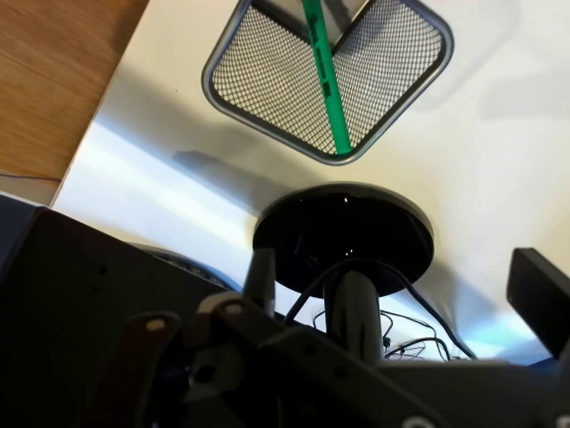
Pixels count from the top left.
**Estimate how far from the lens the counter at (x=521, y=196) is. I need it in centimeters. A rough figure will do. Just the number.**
43

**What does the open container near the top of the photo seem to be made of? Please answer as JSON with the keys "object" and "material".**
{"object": "open container", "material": "metal mesh"}

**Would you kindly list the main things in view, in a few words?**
Mesh container, green pen or marker, round black base, cables, white surface, wooden floor, gripper parts.

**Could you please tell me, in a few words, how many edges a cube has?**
A cube has twelve edges.

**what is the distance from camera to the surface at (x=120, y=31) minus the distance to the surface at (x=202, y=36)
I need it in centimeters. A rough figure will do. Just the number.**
77

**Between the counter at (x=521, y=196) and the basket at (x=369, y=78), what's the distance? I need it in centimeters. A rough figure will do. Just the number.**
26

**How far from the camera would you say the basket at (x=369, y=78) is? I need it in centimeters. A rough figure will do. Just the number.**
27

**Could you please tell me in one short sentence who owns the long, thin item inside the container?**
I'm sorry, but the photo can't show who owns it.

